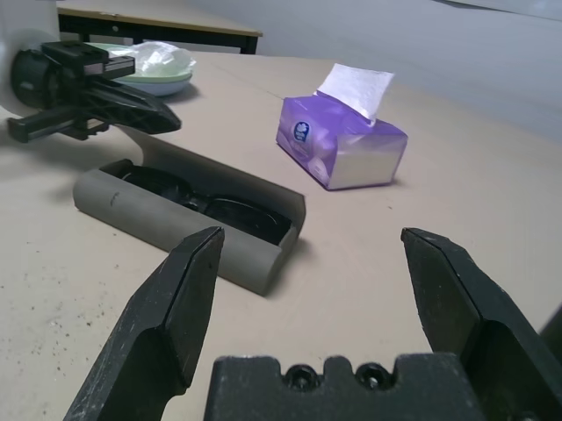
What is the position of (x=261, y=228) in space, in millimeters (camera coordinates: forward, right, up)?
(246, -11, -14)

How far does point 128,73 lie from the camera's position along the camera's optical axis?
1.016 ft

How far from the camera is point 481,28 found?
1.20 metres

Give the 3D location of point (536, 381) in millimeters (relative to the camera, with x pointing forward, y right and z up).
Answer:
(66, 49, -33)

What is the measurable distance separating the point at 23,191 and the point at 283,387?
271 millimetres

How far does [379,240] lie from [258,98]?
1.266 ft

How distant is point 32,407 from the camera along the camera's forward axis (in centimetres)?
14.1

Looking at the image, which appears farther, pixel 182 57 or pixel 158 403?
pixel 182 57

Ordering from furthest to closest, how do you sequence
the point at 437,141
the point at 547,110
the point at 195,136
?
the point at 547,110 → the point at 437,141 → the point at 195,136

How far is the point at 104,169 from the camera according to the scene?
0.833 ft

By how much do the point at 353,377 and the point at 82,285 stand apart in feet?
0.60

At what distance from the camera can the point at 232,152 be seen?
1.294ft

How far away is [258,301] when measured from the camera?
219 mm

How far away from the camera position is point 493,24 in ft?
3.86

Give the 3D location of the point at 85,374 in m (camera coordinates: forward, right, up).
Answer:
(0.156, -0.087, -0.075)

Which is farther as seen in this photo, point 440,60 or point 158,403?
point 440,60

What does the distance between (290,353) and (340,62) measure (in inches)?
65.62

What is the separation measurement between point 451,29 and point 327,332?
1.42 m

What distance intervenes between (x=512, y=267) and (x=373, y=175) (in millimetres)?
158

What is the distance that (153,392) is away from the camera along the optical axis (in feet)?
0.26

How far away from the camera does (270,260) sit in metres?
0.22

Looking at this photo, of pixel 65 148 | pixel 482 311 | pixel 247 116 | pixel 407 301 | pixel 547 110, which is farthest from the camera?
pixel 547 110

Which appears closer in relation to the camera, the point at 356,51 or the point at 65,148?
the point at 65,148
